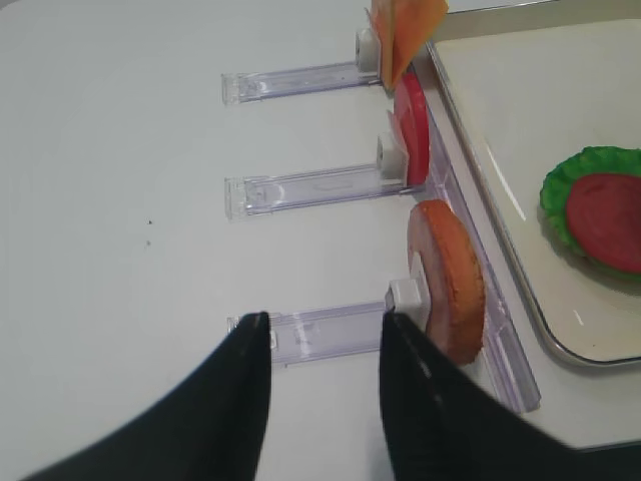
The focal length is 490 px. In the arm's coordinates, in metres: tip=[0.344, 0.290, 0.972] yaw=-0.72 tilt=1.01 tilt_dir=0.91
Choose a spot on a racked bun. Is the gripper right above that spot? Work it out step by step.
Racked bun: at (448, 282)
Going straight down, the gripper lands at: (357, 477)
Error right in the picture ≈ 0.053 m
Error up in the picture ≈ 0.069 m
Picture right, in the arm's axes = (cos(yaw), sin(yaw)) = (cos(-0.72), sin(-0.72)) = (0.752, -0.659)
Picture up, in the arm's axes = (-sin(yaw), cos(yaw)) = (0.659, 0.752)
Move = error right × picture right + error up × picture up = 0.053 × (0.752, -0.659) + 0.069 × (0.659, 0.752) = (0.085, 0.017) m
Target = tip + move = (0.344, 0.290) + (0.085, 0.017) = (0.429, 0.307) m
Length of the move = √(0.085² + 0.017²) = 0.087 m
Lined up (within 0.02 m)? 0.087 ≥ 0.02, so no
